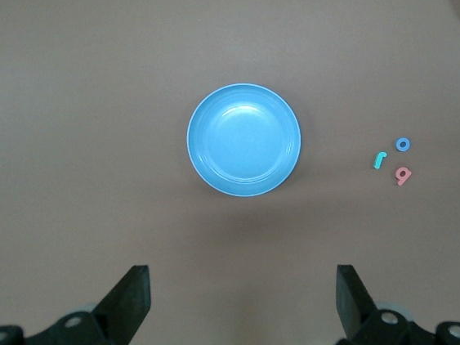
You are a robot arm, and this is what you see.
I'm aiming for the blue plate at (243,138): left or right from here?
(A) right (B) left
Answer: (B)
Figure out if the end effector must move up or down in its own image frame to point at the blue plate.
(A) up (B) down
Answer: (A)
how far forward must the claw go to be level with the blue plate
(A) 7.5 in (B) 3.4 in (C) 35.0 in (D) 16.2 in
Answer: (D)
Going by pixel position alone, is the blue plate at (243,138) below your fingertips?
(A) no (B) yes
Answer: (A)
